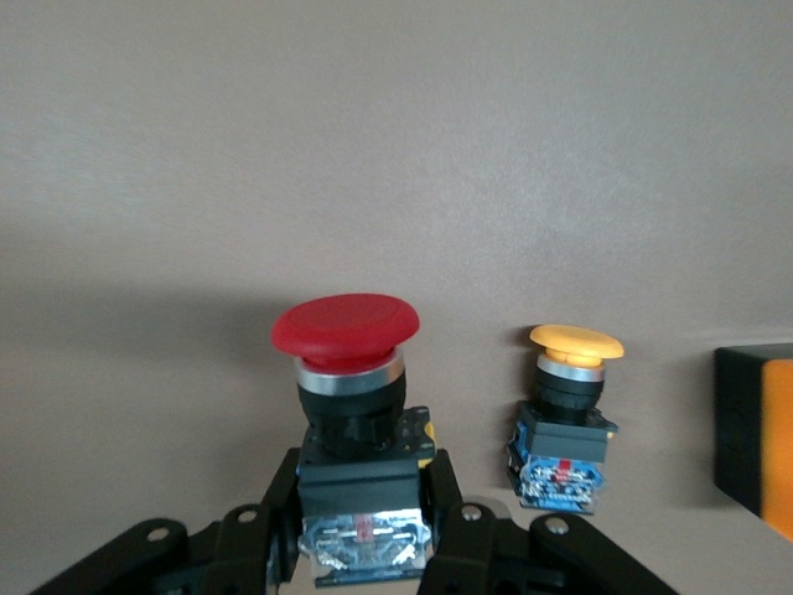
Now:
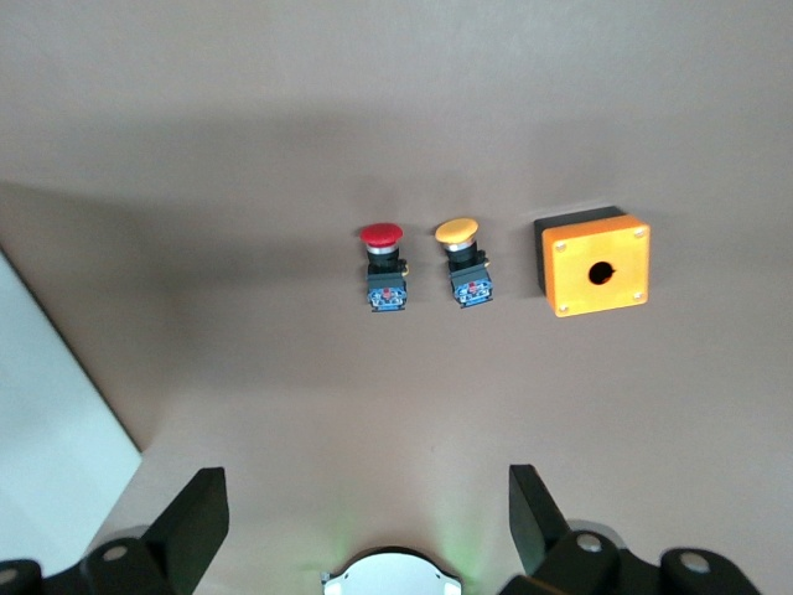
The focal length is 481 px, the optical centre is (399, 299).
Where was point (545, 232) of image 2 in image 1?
[771, 366]
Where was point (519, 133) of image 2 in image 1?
[699, 177]
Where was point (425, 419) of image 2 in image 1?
out of view
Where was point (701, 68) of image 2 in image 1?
out of view
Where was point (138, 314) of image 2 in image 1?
out of view
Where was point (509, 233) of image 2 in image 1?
[664, 368]
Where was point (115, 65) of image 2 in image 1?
out of view
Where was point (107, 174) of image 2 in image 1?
out of view
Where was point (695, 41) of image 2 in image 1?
out of view
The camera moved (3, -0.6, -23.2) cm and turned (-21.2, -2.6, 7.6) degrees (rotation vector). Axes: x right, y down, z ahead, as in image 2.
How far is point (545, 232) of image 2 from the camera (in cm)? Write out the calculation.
Same point in image 1: (771, 366)
Lens distortion: small
Corrected for the turn = (771, 366) rotated by (21.2, 2.6, -7.6) degrees = (816, 129)
Disparity in x = 816 - 545 = 271 px
Pixels from centre = 816 - 399 = 417 px
Depth = (focal length × move right - pixels from centre × move ahead) / disparity = (481 × 3 - 417 × (-23.2)) / 271 = (1443 - (-9674.4)) / 271 = 11117.4 / 271 = 41.0 cm
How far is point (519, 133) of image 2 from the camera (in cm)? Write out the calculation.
Same point in image 1: (699, 177)
Lens distortion: small
Corrected for the turn = (699, 177) rotated by (21.2, 2.6, -7.6) degrees = (762, -107)
Disparity in x = 762 - 519 = 243 px
Pixels from centre = 762 - 399 = 363 px
Depth = (focal length × move right - pixels from centre × move ahead) / disparity = (481 × 3 - 363 × (-23.2)) / 243 = (1443 - (-8421.6)) / 243 = 9864.6 / 243 = 40.6 cm
